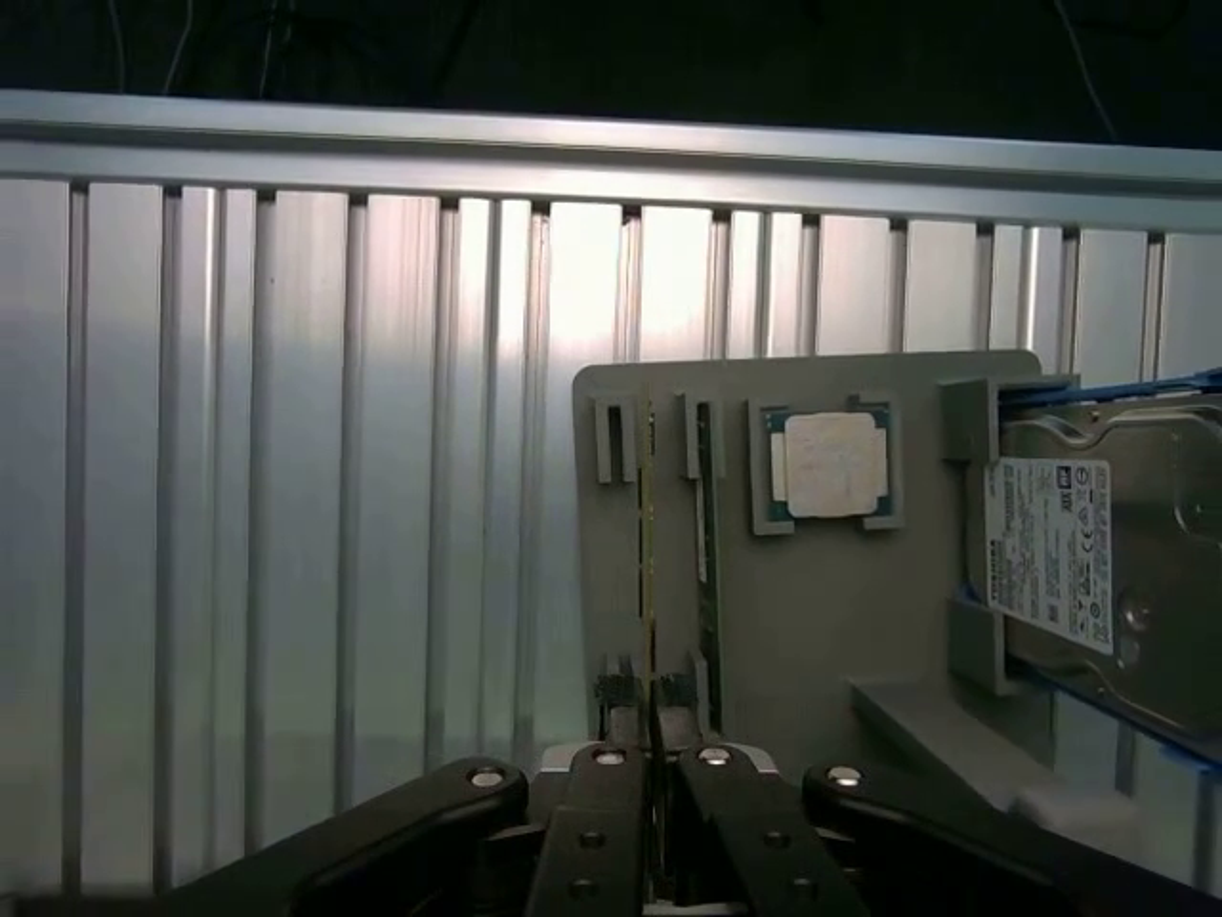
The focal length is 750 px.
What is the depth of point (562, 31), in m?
1.125
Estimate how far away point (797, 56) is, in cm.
114.9
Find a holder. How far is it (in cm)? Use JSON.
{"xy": [804, 629], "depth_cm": 32.5}
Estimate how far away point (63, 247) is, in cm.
32.4
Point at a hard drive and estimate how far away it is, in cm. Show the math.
Position in the image: (1096, 572)
Edges: (1095, 396), (1095, 702)
Apparent size = 702 - 396 = 306 px
Actual size ≈ 10.2 cm
Distance = focal length × actual size / apparent size = 750 × 10.2 / 306 = 25.0 cm
